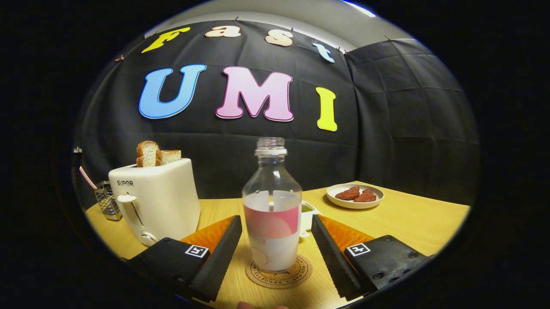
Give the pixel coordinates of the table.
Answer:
(412,223)

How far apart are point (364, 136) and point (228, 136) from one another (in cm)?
97.1

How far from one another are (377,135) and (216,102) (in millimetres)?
1065

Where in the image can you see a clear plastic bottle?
(272, 206)

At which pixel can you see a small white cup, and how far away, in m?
[307,214], 0.320 m

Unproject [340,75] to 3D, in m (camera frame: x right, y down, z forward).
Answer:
(0.498, -0.779, 0.855)

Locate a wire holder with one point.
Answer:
(107, 200)

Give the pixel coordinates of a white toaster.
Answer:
[155, 201]

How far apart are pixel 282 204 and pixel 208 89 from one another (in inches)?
22.37

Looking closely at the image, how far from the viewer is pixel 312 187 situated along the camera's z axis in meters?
0.742

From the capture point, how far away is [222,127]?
0.493m

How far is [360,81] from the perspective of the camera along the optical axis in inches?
35.49

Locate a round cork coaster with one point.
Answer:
(279, 276)

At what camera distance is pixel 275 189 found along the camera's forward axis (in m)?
0.121

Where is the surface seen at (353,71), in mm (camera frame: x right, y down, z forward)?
(704, -953, 926)

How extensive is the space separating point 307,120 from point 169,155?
0.641m

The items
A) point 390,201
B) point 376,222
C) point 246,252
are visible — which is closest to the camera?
point 246,252

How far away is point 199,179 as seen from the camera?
1.510ft

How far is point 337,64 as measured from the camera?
2.777 feet

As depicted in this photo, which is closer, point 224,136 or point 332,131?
point 224,136

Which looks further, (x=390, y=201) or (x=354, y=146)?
(x=354, y=146)

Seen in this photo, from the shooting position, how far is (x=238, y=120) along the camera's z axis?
521 millimetres

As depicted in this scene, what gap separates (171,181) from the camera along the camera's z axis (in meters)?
0.154
